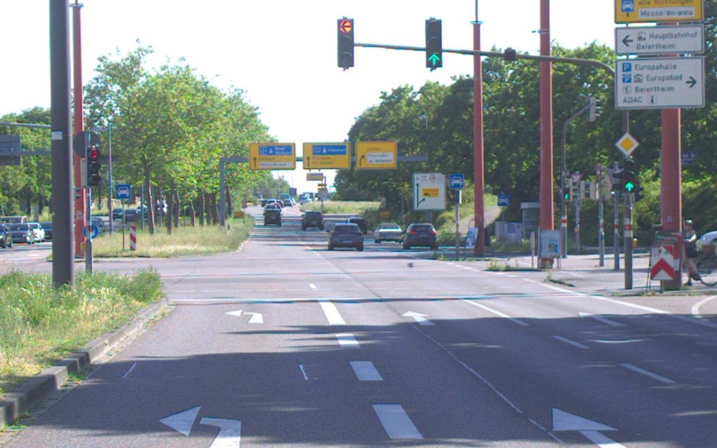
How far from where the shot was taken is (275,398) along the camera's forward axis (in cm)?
1960

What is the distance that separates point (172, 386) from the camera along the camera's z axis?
68.9 ft

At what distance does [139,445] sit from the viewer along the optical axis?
15510 millimetres

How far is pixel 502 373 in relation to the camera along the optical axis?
23503mm

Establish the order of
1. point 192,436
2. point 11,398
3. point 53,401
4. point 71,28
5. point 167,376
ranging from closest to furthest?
point 192,436, point 11,398, point 53,401, point 167,376, point 71,28

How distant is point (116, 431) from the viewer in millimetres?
16450

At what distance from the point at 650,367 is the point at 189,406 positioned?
7.47 metres

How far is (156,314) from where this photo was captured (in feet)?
110

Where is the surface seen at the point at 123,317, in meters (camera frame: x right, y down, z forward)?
(-3.19, 1.26, 29.89)

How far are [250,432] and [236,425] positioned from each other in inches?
23.9

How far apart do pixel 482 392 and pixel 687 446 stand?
4.94 meters

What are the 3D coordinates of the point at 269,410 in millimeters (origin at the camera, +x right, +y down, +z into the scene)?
(-748, 1565, 18521)

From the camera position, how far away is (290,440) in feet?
53.0

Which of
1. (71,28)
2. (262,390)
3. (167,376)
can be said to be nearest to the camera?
(262,390)

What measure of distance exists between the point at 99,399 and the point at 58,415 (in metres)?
1.54

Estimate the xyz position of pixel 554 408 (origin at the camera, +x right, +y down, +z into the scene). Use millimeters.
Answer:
(1706, 1593, 19219)

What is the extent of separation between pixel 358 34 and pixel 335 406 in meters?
32.1

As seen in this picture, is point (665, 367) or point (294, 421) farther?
point (665, 367)

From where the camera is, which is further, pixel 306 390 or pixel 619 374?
pixel 619 374

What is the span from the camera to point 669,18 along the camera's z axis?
1994 inches

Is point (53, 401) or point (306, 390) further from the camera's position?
point (306, 390)

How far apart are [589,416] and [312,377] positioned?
16.0 ft

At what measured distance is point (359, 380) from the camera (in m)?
22.2
